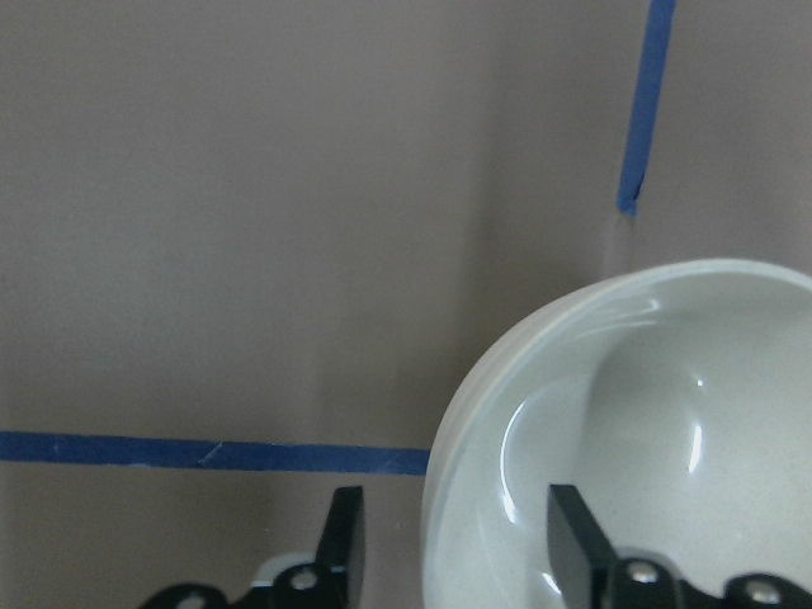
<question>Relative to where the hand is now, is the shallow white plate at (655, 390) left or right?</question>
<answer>To center on the shallow white plate at (655, 390), the arm must translate right.</answer>
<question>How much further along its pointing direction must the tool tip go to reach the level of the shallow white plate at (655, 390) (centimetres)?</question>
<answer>Along where the gripper points, the separation between its tips and the shallow white plate at (655, 390) is 6.3 centimeters.</answer>
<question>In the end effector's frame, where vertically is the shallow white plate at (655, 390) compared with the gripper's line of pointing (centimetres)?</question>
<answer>In the gripper frame, the vertical correction needed to align with the shallow white plate at (655, 390) is 1.9 centimeters up.</answer>
